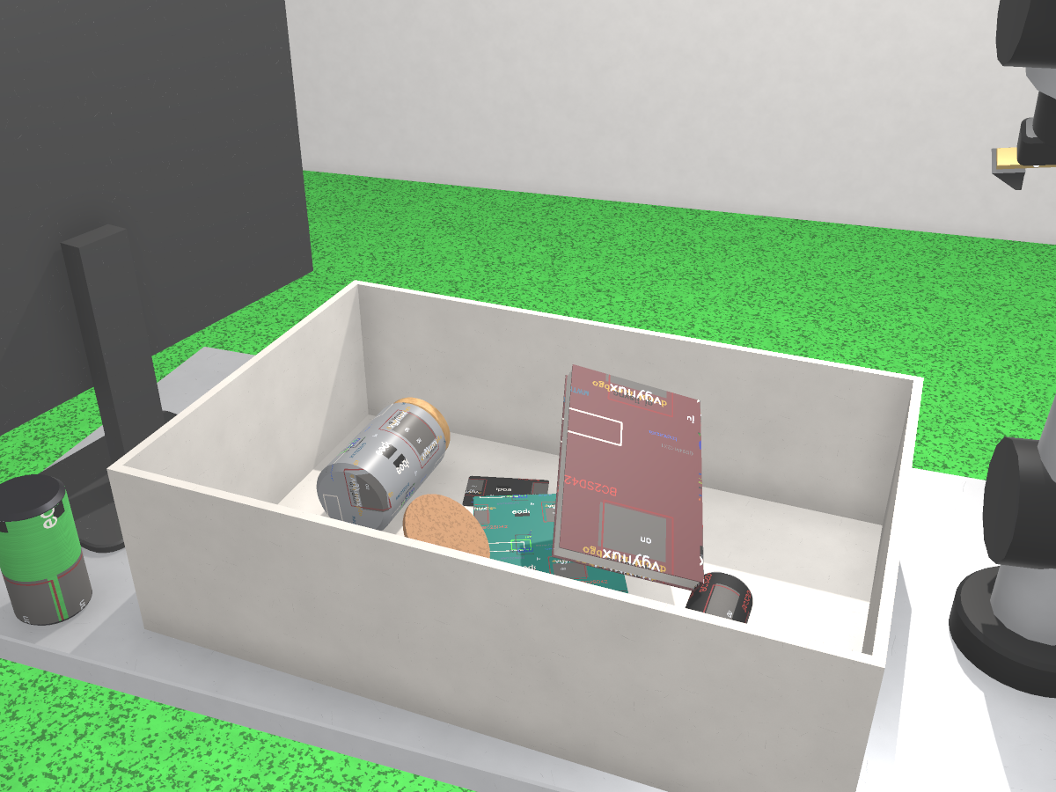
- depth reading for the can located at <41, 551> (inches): 35.1
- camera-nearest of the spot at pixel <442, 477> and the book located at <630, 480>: book located at <630, 480>
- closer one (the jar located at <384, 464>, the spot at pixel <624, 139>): jar located at <384, 464>
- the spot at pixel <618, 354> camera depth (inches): 42.4
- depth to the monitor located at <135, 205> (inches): 40.6
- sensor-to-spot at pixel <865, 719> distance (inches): 26.8
